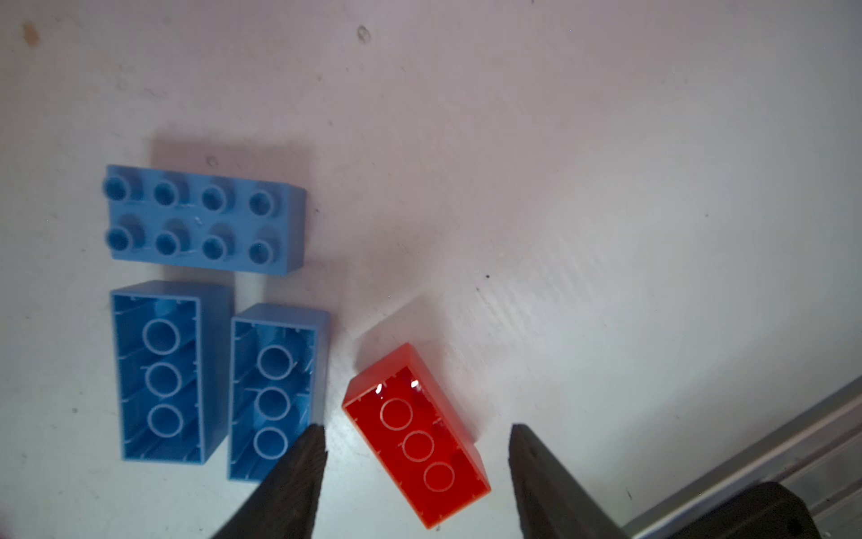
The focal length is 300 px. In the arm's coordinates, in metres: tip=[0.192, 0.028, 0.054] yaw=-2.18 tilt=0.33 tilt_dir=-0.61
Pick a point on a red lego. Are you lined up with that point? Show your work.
Red lego: at (396, 405)
Where the gripper would land: (411, 393)
Error right in the image ≈ -0.006 m
Error up in the image ≈ -0.005 m
Image right, in the arm's axes = (cos(yaw), sin(yaw)) = (cos(-2.18), sin(-2.18)) = (-0.572, -0.820)
Image up, in the arm's axes = (-sin(yaw), cos(yaw)) = (0.820, -0.572)
Move = error right * image right + error up * image up = -0.006 * (-0.572, -0.820) + (-0.005) * (0.820, -0.572) = (-0.001, 0.008) m
New position = tip + move = (0.192, 0.028) + (-0.001, 0.008) = (0.191, 0.036) m
Length of the move = sqrt((-0.001)^2 + 0.008^2) = 0.008 m
Lined up (within 0.02 m)? 0.008 < 0.02, so yes
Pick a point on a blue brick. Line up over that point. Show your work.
Blue brick: at (279, 337)
Where the gripper would land: (411, 393)
Error right in the image ≈ -0.051 m
Error up in the image ≈ 0.021 m
Image right, in the arm's axes = (cos(yaw), sin(yaw)) = (cos(-2.18), sin(-2.18)) = (-0.572, -0.820)
Image up, in the arm's axes = (-sin(yaw), cos(yaw)) = (0.820, -0.572)
Move = error right * image right + error up * image up = -0.051 * (-0.572, -0.820) + 0.021 * (0.820, -0.572) = (0.046, 0.030) m
New position = tip + move = (0.192, 0.028) + (0.046, 0.030) = (0.238, 0.058) m
Length of the move = sqrt(0.046^2 + 0.030^2) = 0.055 m
Lined up to begin with (within 0.02 m)? 0.055 >= 0.02, so no
